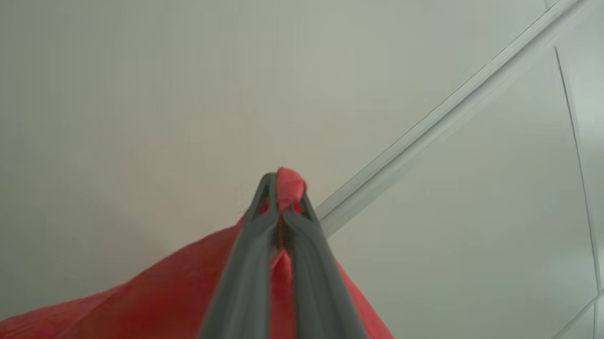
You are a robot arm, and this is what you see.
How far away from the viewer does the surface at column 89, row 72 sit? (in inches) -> 11.1 in.
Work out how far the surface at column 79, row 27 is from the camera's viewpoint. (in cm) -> 26.5 cm.
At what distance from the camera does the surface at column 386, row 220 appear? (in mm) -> 503 mm.
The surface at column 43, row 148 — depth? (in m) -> 0.290 m.
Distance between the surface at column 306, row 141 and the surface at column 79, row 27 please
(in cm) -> 31.2 cm.
